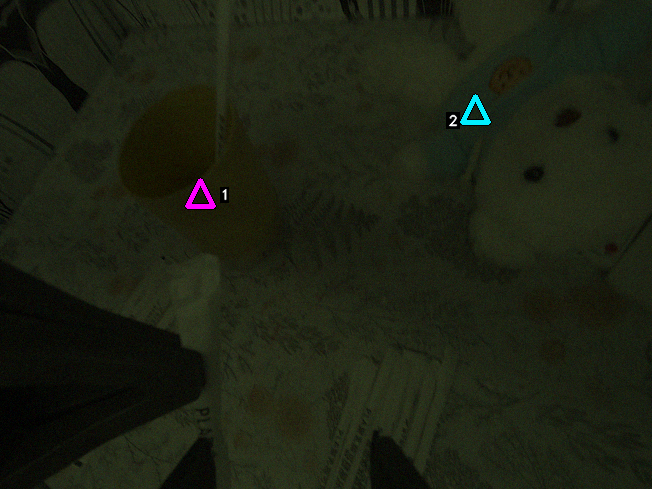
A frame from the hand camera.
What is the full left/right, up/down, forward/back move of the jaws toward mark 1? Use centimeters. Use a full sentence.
The gripper-frame move from the fingertips to mark 1 is 7.6 centimeters left, 3.3 centimeters up and 18.6 centimeters forward.
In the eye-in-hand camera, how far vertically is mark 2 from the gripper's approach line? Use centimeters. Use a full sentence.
In the wrist camera image, the vertical offset of mark 2 from the gripper's pointing line is 8.9 centimeters up.
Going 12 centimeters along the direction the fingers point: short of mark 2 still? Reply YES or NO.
YES
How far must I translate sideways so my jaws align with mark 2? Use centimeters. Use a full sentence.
Taken left-right from the claw, mark 2 is located 16.4 centimeters right.
